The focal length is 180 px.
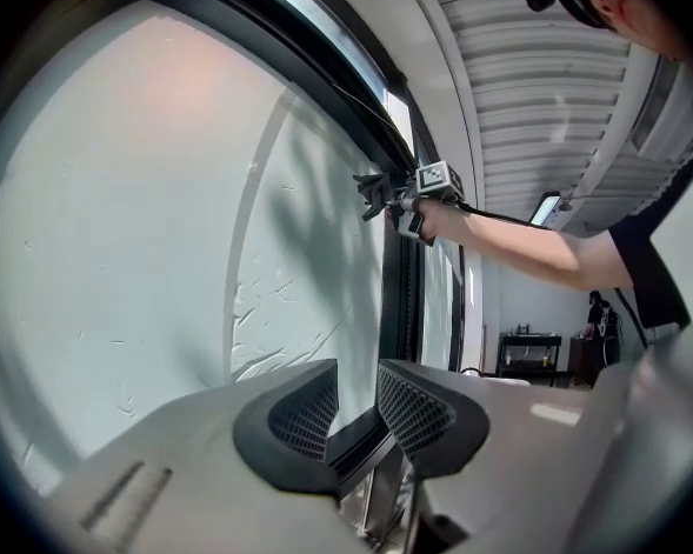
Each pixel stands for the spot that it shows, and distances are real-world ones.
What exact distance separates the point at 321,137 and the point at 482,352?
3.414m

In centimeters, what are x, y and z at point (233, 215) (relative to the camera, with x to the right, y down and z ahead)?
(-14.8, -7.9, 20.5)

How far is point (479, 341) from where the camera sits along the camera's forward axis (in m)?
2.170

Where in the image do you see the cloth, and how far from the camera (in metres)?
(368,188), 0.402 metres

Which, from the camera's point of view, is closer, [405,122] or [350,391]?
[350,391]

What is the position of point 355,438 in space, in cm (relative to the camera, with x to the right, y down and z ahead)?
(1.6, 34.5, 30.4)

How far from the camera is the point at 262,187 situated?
0.235 metres

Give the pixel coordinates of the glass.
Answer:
(132, 209)

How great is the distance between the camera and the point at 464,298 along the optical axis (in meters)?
2.216

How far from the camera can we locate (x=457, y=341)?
1819 millimetres

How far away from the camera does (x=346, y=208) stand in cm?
38.6

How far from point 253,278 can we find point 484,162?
2248 millimetres

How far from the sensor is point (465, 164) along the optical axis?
1261mm

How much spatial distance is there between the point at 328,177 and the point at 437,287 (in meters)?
1.041

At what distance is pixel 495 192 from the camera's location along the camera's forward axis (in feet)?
5.567

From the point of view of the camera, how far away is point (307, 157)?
0.297 metres

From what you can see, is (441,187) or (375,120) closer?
(441,187)

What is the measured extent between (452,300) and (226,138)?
201.7 centimetres

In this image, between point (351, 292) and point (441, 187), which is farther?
point (351, 292)
